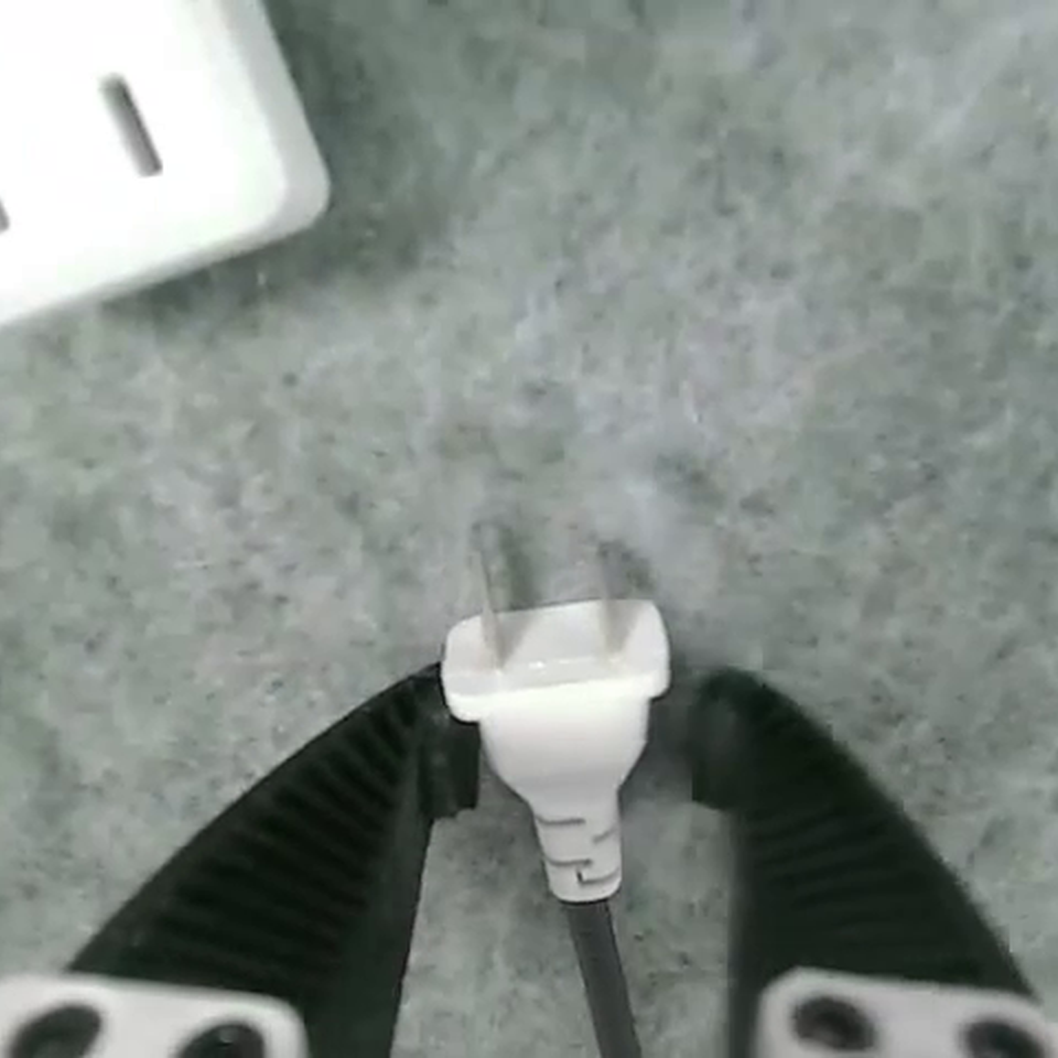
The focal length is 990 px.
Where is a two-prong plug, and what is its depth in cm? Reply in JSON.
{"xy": [556, 686], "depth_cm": 10.5}
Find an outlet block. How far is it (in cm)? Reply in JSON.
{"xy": [67, 157], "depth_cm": 7.1}
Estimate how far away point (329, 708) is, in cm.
11.8
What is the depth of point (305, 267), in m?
0.098
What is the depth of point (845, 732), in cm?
12.9
